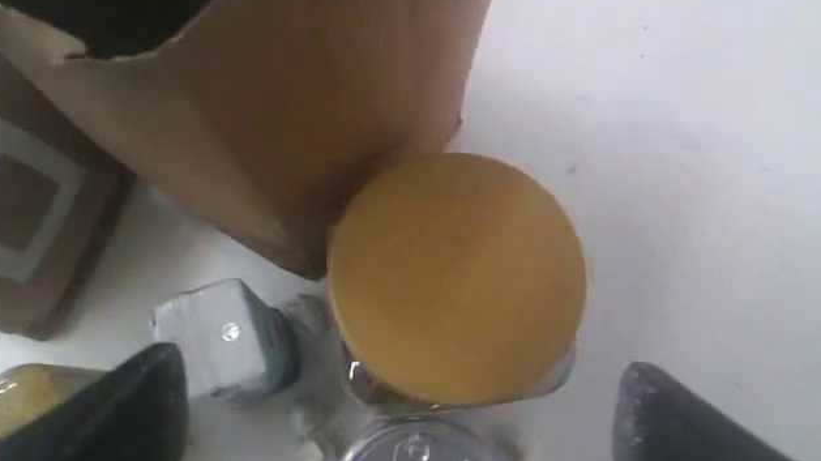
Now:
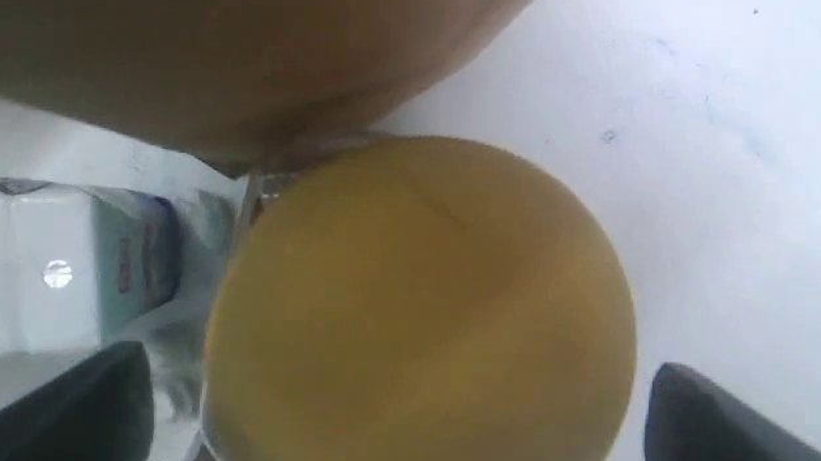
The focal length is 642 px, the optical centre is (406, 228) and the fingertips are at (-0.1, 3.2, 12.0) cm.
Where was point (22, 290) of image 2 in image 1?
[211, 347]
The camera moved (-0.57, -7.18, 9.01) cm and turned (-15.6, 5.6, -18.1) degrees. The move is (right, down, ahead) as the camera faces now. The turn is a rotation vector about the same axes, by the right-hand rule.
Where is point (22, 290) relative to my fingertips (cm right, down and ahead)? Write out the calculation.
Same point in image 1: (211, 347)
Lens distortion: small
Corrected for the turn = (211, 347) rotated by (15.6, -5.6, 18.1) degrees = (140, 95)
Parallax in y = 95 - 290 = -195 px
Pixels from centre = 95 - 228 = -133 px
Depth = (focal length * move down - pixels from centre * move ahead) / parallax = (642 * (-7.18) - (-133) * 9.01) / (-195) = (-4609.56 - (-1198.33)) / (-195) = -3411.23 / (-195) = 17.5 cm
Right of the camera ~ -10.3 cm
Down from the camera ~ 1.7 cm
From the fingertips = (right, down, depth) - fingertips = (-10.3, 1.7, 17.5) - (-0.1, 3.2, 12.0) = (-10.2, -1.5, 5.5) cm
Between the fingers? no
